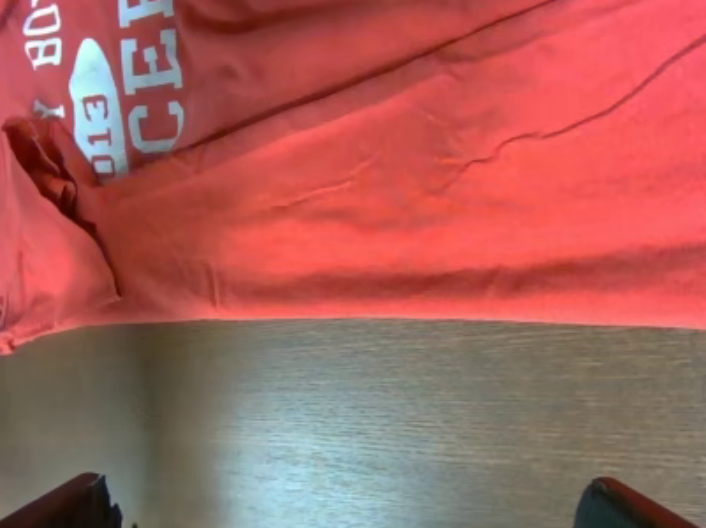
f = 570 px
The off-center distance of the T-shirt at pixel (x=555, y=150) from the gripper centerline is 8 centimetres right.
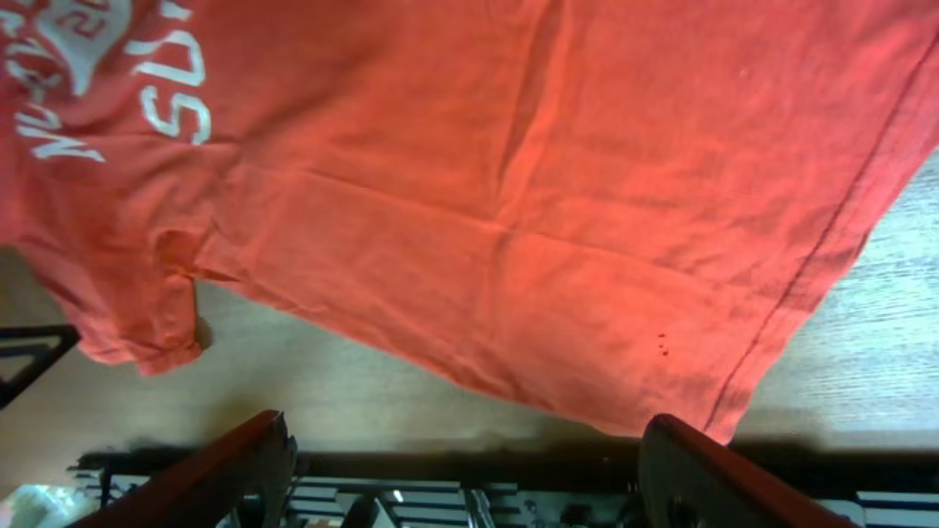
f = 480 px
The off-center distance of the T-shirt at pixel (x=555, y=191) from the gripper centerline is 5 centimetres right.
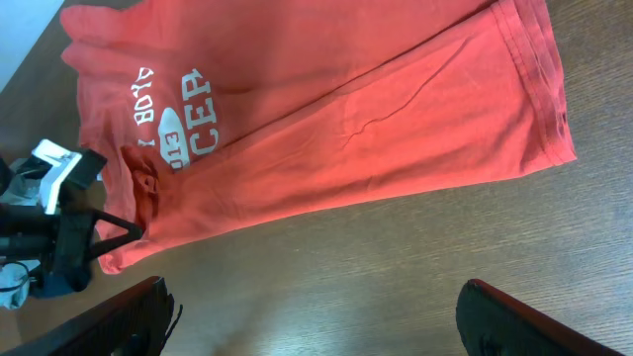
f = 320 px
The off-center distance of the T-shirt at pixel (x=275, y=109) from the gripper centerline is 5 centimetres left.
